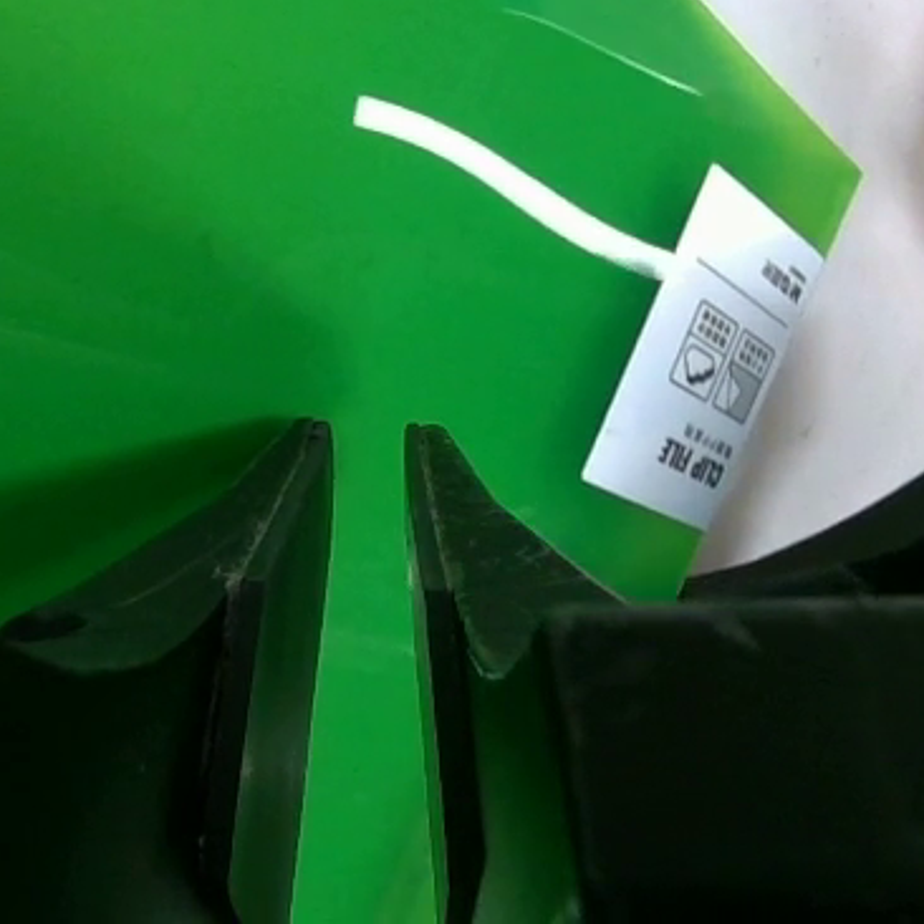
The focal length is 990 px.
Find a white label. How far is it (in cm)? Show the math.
Pixel: (677, 430)
Edges: (647, 505), (770, 209)
Apparent span = sqrt((770 - 647)^2 + (505 - 209)^2) = 321 px
True span ≈ 7.6 cm
Distance = focal length * true span / apparent span = 990 * 7.6 / 321 = 23.4 cm
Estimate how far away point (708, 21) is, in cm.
19.7
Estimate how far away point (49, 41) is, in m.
0.107
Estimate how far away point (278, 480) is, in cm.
11.4
